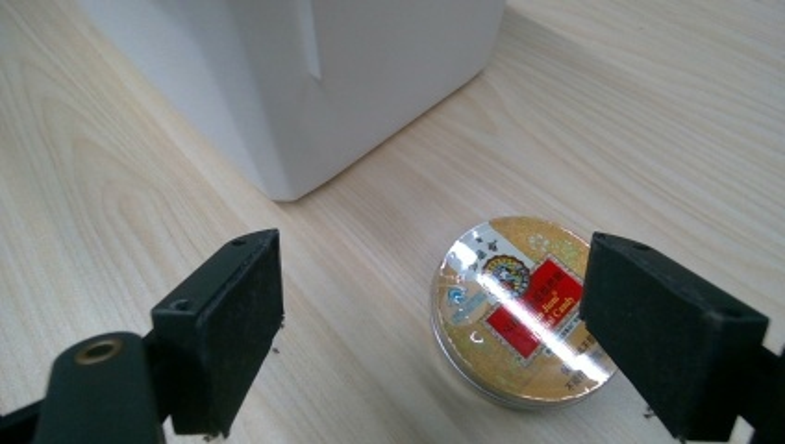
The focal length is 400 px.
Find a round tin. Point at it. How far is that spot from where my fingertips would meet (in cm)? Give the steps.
Where the fingertips would meet: pixel (423, 245), depth ≈ 11.2 cm
Round tin: pixel (521, 348), depth ≈ 13.6 cm
Forward = object depth - fingertip depth = 13.6 - 11.2 = 2.4 cm
Right of the fingertips ≈ 3.5 cm
Down from the fingertips ≈ 3.7 cm
Total distance = √(forward² + right² + down²) = √(2.4² + 3.5² + 3.7²) = 5.6 cm
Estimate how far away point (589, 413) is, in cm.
14.7
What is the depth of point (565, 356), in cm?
13.5
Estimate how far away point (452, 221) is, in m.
0.189
